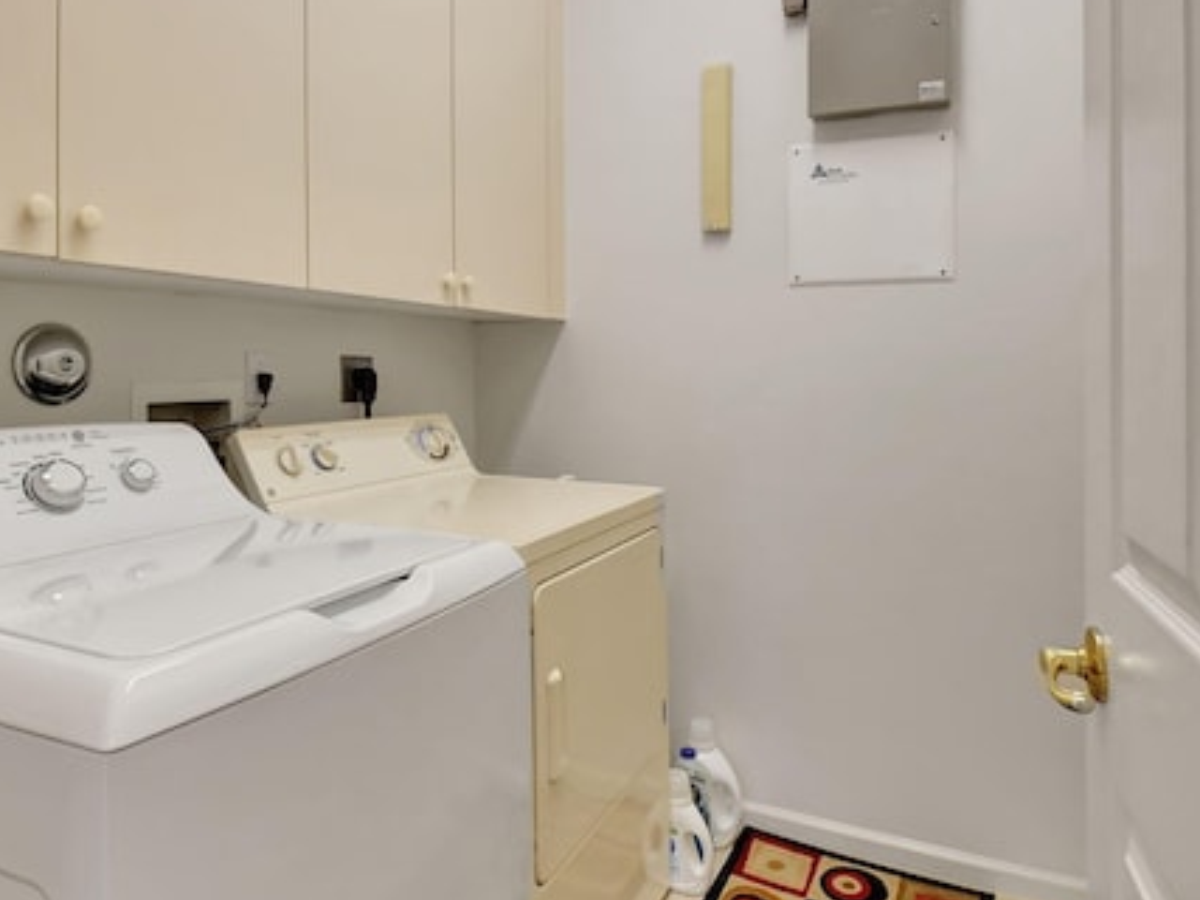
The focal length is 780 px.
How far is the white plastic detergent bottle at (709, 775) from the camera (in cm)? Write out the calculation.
Opposite edges: (689, 723), (738, 833)
True size ≈ 31.1 cm
Apparent size = sqrt((738 - 689)^2 + (833 - 723)^2) = 120 px
Distance = focal length * true size / apparent size = 780 * 31.1 / 120 = 202.2 cm
